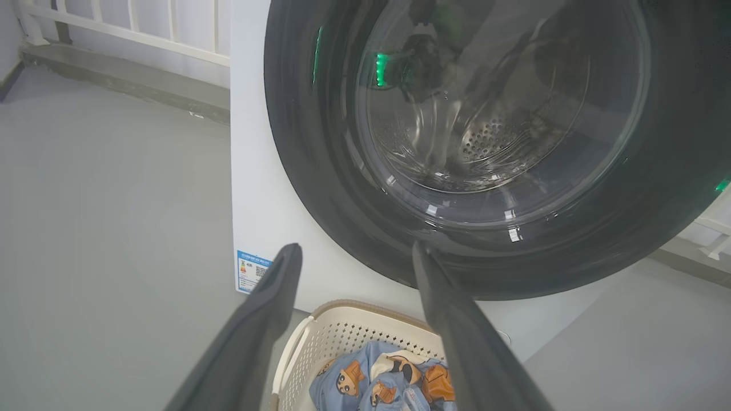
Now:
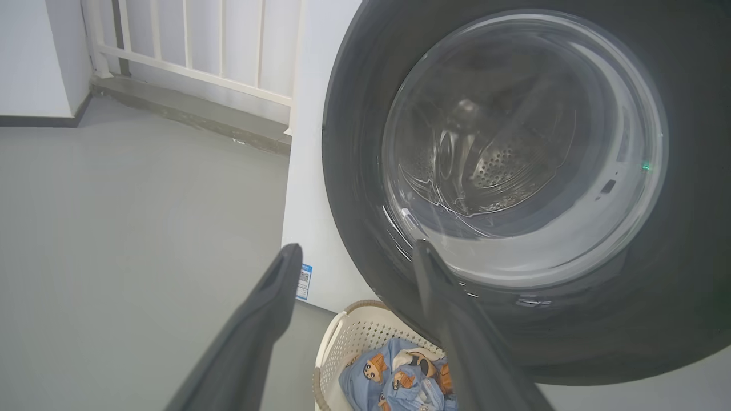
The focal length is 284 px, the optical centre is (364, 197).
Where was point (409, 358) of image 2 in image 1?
[389, 364]
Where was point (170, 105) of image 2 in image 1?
[116, 75]
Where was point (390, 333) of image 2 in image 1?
[368, 335]
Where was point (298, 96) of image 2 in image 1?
[235, 46]
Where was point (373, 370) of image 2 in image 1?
[348, 382]
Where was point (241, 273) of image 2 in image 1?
[195, 269]
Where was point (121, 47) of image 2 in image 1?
[54, 7]
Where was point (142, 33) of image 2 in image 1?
out of view
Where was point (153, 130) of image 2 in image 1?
[96, 104]
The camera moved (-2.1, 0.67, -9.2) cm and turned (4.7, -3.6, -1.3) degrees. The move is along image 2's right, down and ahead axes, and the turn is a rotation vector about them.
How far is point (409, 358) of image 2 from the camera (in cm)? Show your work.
Same point in image 1: (389, 364)
Lens distortion: small
With the camera's turn undone = (389, 364) rotated by (-4.7, 3.6, 1.3) degrees = (405, 399)
Parallax in y = 399 - 358 = 41 px
Pixels from centre = 399 - 197 = 202 px
Depth = (focal length · move down - pixels from centre · move ahead) / parallax = (284 · 0.67 - 202 · (-9.2)) / 41 = (190.28 - (-1858.4)) / 41 = 2048.68 / 41 = 50.0 cm
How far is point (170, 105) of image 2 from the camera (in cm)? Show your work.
Same point in image 1: (116, 75)
Lens distortion: too large to triangulate
Estimated depth ≈ 125.5 cm
